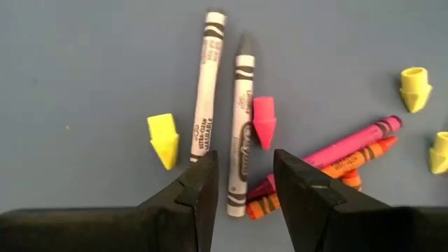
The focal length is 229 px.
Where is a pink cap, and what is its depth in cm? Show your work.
Location: (264, 120)
Endpoints: (264, 97), (264, 149)
Apparent size = 149 − 97 = 52 px
Real size ≈ 2.6 cm
Distance from the camera = focal length × real size ÷ apparent size = 229 × 2.6 ÷ 52 = 11.4 cm
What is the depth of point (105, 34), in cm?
10.3
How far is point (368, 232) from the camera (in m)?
0.046
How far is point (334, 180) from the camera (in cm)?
7.3
